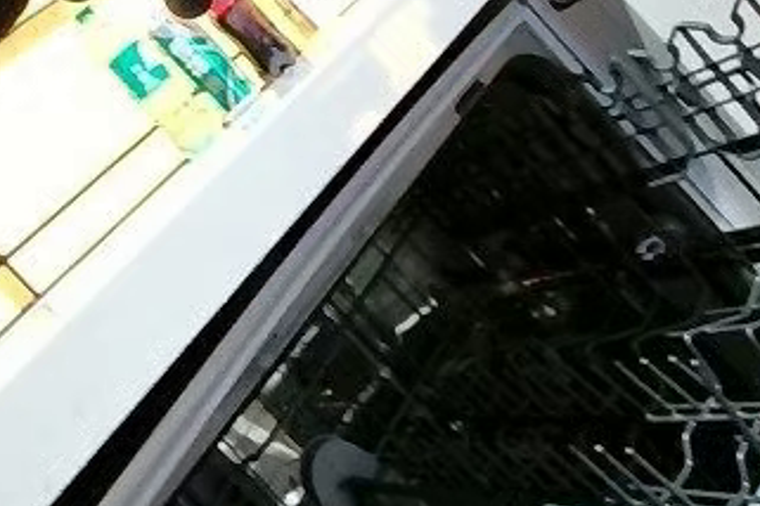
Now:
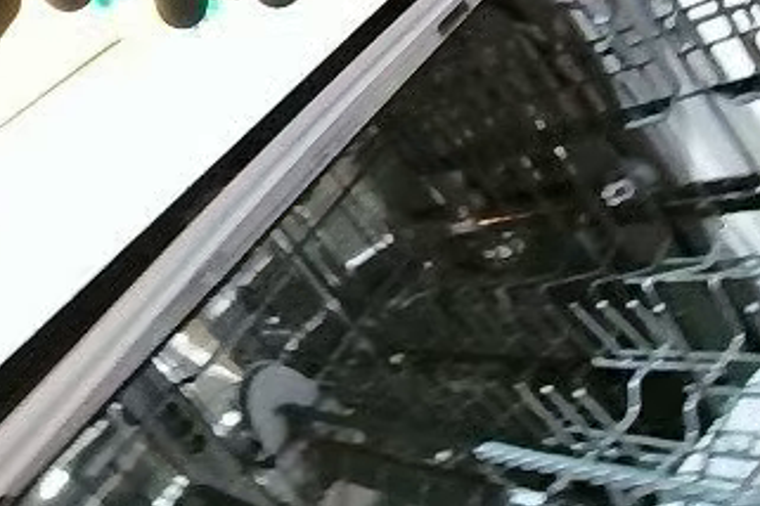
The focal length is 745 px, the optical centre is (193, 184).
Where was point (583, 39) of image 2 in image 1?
[596, 106]
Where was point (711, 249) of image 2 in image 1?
[748, 298]
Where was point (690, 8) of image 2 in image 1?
[690, 74]
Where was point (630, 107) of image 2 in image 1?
[649, 167]
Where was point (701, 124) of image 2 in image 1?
[721, 179]
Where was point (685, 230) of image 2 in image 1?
[722, 281]
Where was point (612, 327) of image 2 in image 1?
[659, 382]
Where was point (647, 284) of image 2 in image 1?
[689, 337]
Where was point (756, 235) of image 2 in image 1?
out of view
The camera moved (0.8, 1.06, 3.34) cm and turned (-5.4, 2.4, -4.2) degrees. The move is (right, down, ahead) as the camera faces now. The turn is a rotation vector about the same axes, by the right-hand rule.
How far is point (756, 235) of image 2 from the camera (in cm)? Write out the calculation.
Same point in image 1: out of view, so can't triangulate
Estimated depth ≈ 49.3 cm
